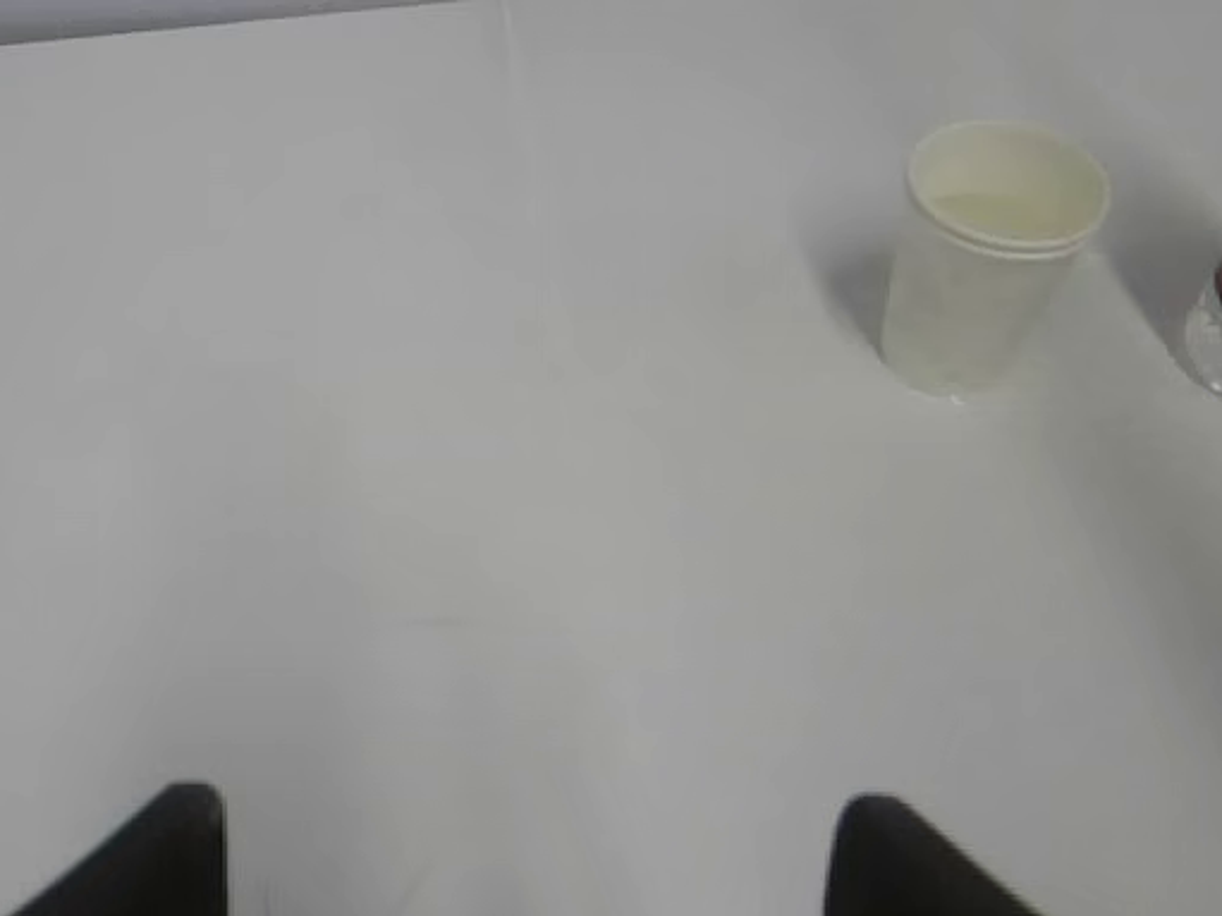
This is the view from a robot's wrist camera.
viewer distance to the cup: 38.4 cm
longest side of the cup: 9.6 cm
